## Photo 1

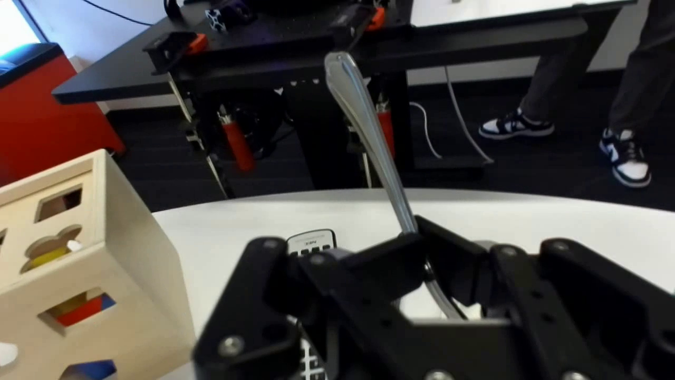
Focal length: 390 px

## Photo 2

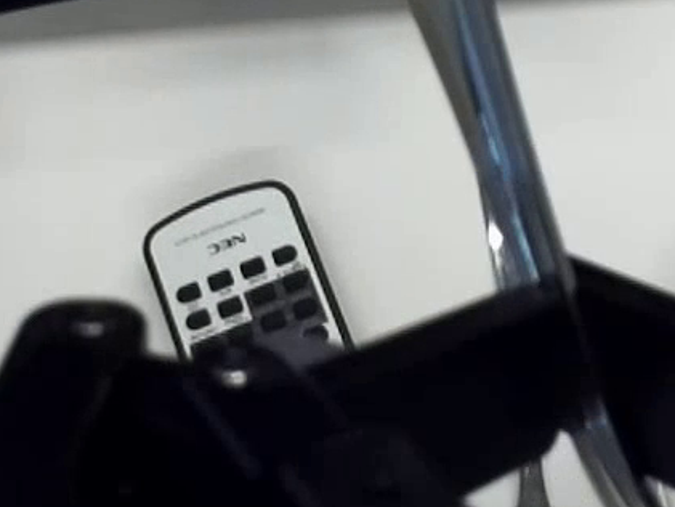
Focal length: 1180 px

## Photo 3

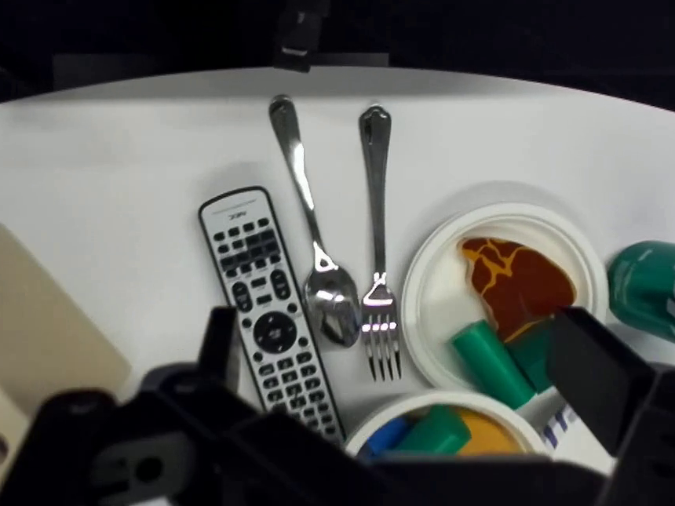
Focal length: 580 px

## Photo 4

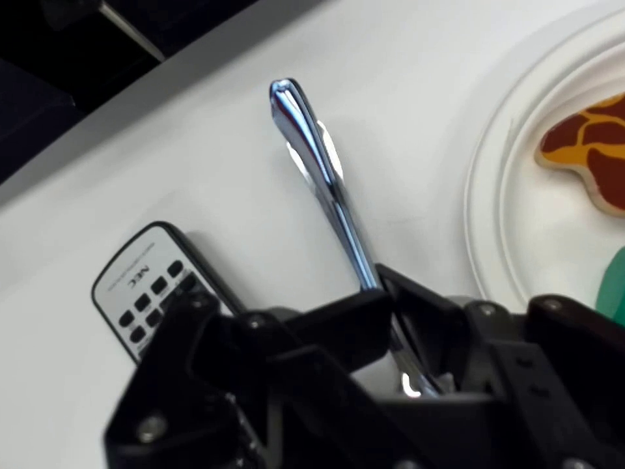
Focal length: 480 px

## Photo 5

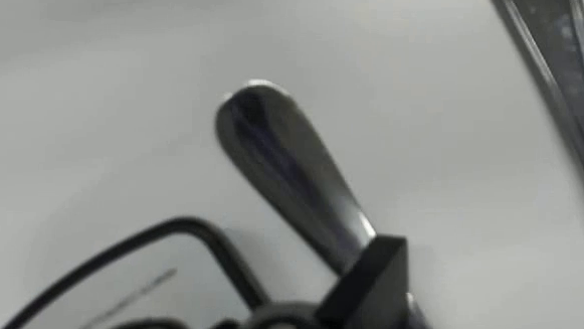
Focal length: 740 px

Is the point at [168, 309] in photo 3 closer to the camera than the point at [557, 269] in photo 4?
nope
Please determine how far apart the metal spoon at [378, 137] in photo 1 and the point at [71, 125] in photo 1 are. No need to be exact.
about 2298 millimetres
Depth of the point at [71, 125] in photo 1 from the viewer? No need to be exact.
about 1969 millimetres
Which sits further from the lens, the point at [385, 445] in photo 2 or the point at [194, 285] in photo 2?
the point at [194, 285] in photo 2
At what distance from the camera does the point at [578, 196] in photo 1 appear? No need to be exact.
about 1447 millimetres
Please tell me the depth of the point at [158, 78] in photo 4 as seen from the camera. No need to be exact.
about 238 millimetres
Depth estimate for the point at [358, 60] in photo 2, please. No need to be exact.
about 394 millimetres
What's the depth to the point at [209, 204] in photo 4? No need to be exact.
about 222 millimetres
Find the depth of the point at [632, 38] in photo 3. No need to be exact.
about 1254 millimetres
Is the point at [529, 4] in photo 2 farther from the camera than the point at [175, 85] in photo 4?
yep
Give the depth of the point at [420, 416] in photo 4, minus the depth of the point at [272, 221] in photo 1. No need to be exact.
-347 millimetres
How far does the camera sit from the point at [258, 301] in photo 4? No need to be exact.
about 209 millimetres
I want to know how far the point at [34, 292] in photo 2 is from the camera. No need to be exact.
about 382 millimetres
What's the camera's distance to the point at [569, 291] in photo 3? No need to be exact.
about 436 millimetres
